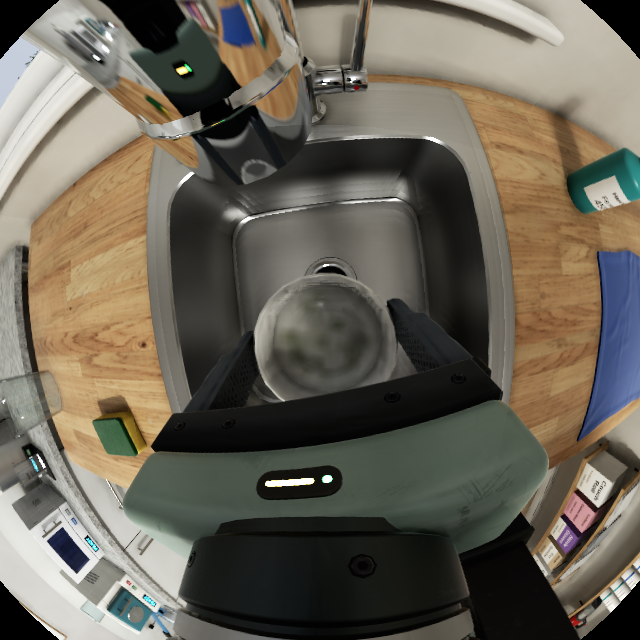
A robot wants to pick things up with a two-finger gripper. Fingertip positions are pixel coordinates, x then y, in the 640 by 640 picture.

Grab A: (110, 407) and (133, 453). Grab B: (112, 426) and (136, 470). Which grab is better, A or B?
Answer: A

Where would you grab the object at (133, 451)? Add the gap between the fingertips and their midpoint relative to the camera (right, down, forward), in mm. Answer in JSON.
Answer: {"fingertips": [[116, 407], [143, 453]], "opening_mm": 82, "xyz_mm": [-296, 173, 280]}

